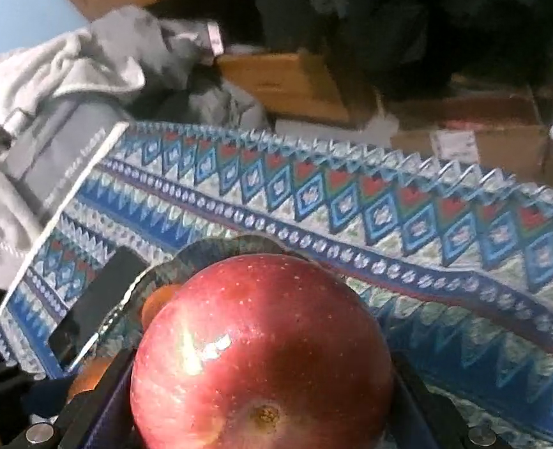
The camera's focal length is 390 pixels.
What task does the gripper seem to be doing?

Picking up or placing fruit

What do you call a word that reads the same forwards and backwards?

A palindrome

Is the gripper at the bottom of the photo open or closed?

The gripper is open around a piece of fruit.

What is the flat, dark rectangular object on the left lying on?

It is lying on a blue patterned cloth.

How far away from the viewer does the red apple at [262, 398] sit? (in inches) Round it.

3

How long would a straight line from the spot at pixel [113, 322] to the spot at pixel [395, 329] be? (in inches) Round it.

10

distance from the spot at pixel [174, 9] to the red apple at [262, 398]? (in inches) Round it.

41

How far is the spot at pixel [127, 422] from me, looking through this camera? (in inches) Round it.

4

